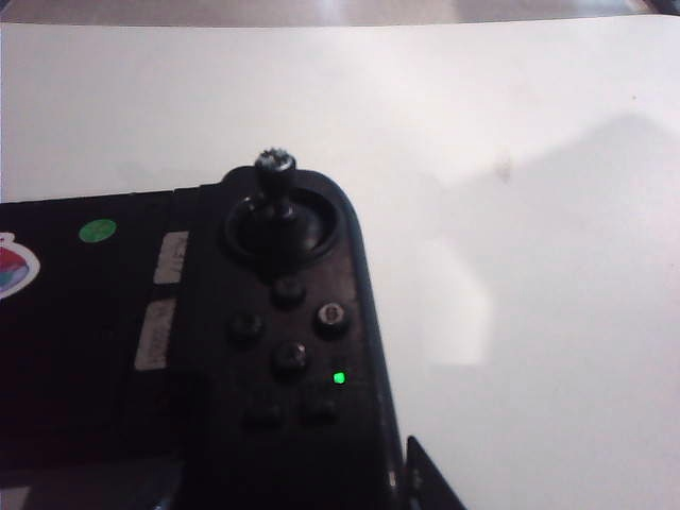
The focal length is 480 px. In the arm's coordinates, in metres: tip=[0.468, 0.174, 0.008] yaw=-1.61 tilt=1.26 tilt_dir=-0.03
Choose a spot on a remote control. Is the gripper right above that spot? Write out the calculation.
Remote control: pixel (214, 351)
Spot straight below the gripper: (301, 441)
Error right in the picture ≈ -0.018 m
Error up in the picture ≈ 0.013 m
Picture right, in the arm's axes = (cos(yaw), sin(yaw)) = (cos(-1.61), sin(-1.61)) = (-0.039, -0.999)
Picture up, in the arm's axes = (-sin(yaw), cos(yaw)) = (0.999, -0.039)
Move = error right * picture right + error up * picture up = -0.018 * (-0.039, -0.999) + 0.013 * (0.999, -0.039) = (0.014, 0.017) m
New position = tip + move = (0.468, 0.174) + (0.014, 0.017) = (0.482, 0.191) m
Length of the move = sqrt(0.014^2 + 0.017^2) = 0.022 m
Lined up (within 0.02 m)? 0.022 >= 0.02, so no
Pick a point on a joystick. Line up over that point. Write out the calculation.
Joystick: pixel (275, 174)
Spot straight below the gripper: (301, 441)
Error right in the picture ≈ -0.008 m
Error up in the picture ≈ 0.048 m
Picture right, in the arm's axes = (cos(yaw), sin(yaw)) = (cos(-1.61), sin(-1.61)) = (-0.039, -0.999)
Picture up, in the arm's axes = (-sin(yaw), cos(yaw)) = (0.999, -0.039)
Move = error right * picture right + error up * picture up = -0.008 * (-0.039, -0.999) + 0.048 * (0.999, -0.039) = (0.048, 0.006) m
New position = tip + move = (0.468, 0.174) + (0.048, 0.006) = (0.516, 0.180) m
Length of the move = sqrt(0.048^2 + 0.006^2) = 0.048 m
Lined up already (within 0.02 m)? 0.048 >= 0.02, so no
